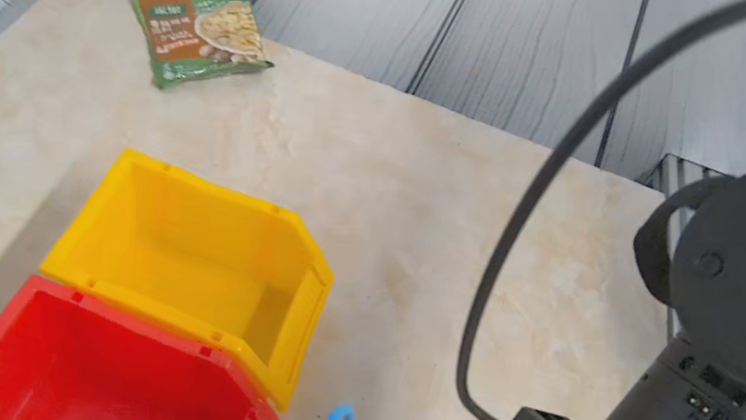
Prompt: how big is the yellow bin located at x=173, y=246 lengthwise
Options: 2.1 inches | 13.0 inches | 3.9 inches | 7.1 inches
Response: 7.1 inches

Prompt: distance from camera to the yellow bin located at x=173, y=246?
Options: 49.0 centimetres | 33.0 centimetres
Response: 49.0 centimetres

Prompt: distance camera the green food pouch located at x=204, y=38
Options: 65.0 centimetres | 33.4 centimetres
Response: 65.0 centimetres

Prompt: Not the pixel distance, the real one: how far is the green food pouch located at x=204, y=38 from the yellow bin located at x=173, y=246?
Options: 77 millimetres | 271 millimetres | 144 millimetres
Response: 271 millimetres

